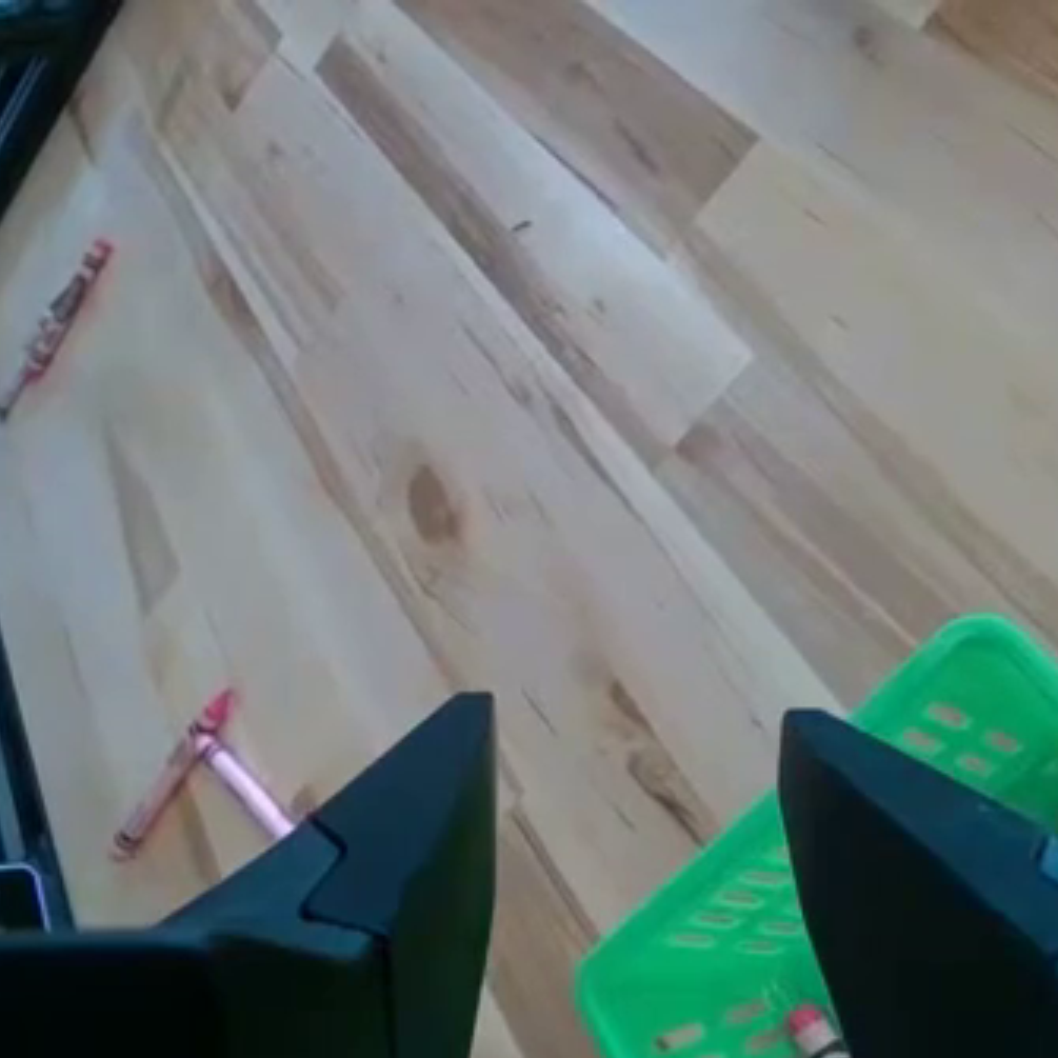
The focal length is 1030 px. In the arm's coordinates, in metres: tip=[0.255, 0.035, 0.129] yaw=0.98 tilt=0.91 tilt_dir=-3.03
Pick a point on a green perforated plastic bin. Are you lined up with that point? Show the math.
Green perforated plastic bin: at (693, 977)
Going straight down, the gripper lands at: (1052, 807)
Error right in the picture: about -0.070 m
Error up in the picture: about -0.035 m
Picture right, in the arm's axes = (cos(yaw), sin(yaw)) = (cos(0.98), sin(0.98)) = (0.557, 0.830)
Picture up, in the arm's axes = (-sin(yaw), cos(yaw)) = (-0.830, 0.557)
Move = error right * picture right + error up * picture up = -0.070 * (0.557, 0.830) + (-0.035) * (-0.830, 0.557) = (-0.010, -0.078) m
Goal = tip + move = (0.255, 0.035) + (-0.010, -0.078) = (0.245, -0.043) m
Length of the move = sqrt((-0.010)^2 + (-0.078)^2) = 0.079 m
Lined up (within 0.02 m)? 0.079 >= 0.02, so no
